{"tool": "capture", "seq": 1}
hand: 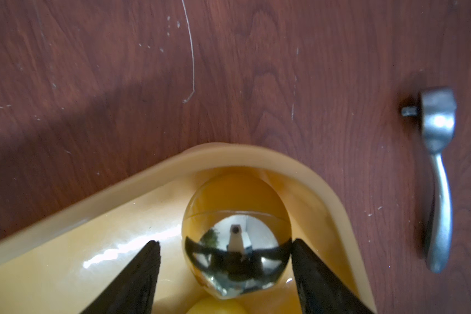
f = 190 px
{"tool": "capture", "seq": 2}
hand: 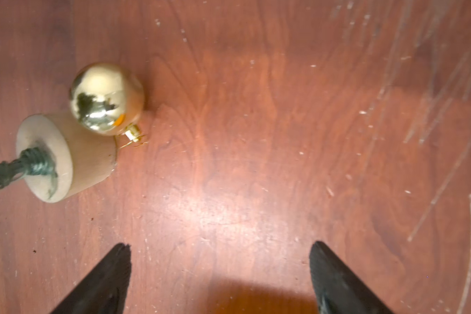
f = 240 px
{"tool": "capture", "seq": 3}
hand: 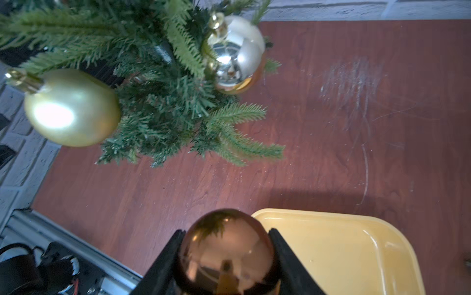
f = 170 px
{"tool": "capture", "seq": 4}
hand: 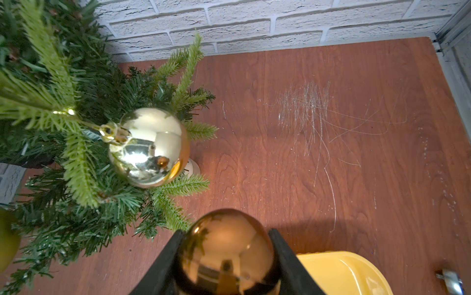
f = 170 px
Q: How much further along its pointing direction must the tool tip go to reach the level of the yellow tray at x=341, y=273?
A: Moving straight along its axis, the tool tip reaches the level of the yellow tray at x=341, y=273 after 103 mm.
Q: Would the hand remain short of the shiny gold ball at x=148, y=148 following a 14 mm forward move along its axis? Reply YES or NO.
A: YES
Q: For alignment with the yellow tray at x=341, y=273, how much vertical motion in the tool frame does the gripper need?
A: Measured in the wrist cam image, the yellow tray at x=341, y=273's vertical distance from the end effector's aim line is 227 mm down.
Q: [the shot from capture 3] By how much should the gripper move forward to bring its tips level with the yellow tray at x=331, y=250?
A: In the gripper's forward direction, the gap from the tips to the yellow tray at x=331, y=250 measures 131 mm.
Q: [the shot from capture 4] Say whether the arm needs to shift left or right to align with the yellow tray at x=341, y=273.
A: In the photo, the yellow tray at x=341, y=273 is found to the right of the gripper.
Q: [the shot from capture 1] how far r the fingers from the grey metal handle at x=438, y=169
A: Measured from the fingertips, the grey metal handle at x=438, y=169 is 156 mm away.
